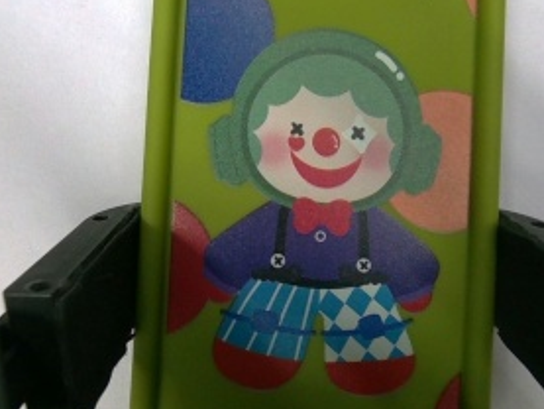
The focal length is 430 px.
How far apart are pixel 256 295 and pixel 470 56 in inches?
2.42

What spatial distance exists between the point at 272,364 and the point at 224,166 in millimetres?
38

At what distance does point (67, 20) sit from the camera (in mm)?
102

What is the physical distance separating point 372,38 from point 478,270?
48 mm

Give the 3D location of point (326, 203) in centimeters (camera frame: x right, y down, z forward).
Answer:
(1.0, 0.0, 8.1)

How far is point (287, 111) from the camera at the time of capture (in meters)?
0.081

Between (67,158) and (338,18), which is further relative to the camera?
(67,158)

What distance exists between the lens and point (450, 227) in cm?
8.1

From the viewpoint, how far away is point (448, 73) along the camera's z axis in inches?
3.20

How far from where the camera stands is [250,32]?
8.2cm

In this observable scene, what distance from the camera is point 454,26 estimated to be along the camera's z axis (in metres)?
0.082

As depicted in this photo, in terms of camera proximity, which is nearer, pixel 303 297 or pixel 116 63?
pixel 303 297

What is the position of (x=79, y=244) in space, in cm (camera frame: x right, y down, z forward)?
(-3.2, 0.7, 7.1)

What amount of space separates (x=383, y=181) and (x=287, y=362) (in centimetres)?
3.8

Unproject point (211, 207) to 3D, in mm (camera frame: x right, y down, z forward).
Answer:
(-12, 1, 81)

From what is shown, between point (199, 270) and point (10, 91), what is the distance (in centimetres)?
6.8

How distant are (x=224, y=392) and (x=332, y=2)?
0.077 meters

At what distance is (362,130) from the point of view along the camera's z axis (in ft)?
0.266

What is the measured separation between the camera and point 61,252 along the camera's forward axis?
0.069m

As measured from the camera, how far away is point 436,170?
0.081m

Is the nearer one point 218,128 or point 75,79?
point 218,128
